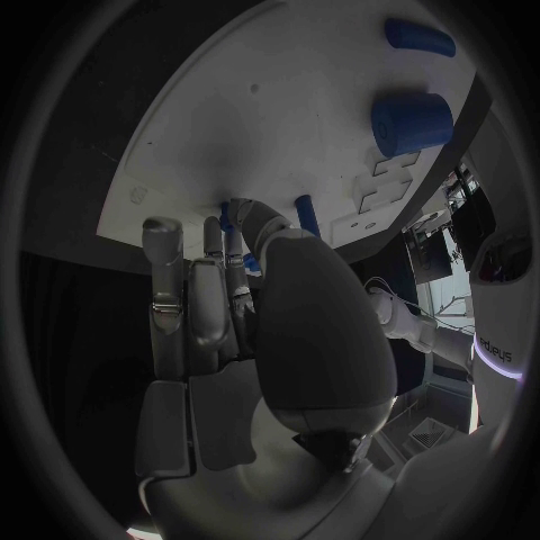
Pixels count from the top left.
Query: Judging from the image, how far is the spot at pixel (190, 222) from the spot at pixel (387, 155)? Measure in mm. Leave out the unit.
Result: 181
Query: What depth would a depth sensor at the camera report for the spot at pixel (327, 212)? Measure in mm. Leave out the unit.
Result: 192
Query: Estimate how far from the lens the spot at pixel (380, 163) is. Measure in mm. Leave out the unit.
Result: 101
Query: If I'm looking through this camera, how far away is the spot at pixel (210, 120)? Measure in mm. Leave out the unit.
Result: 58
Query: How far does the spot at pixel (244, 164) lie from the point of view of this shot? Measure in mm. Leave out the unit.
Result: 88
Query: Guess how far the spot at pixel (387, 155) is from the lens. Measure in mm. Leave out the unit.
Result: 73
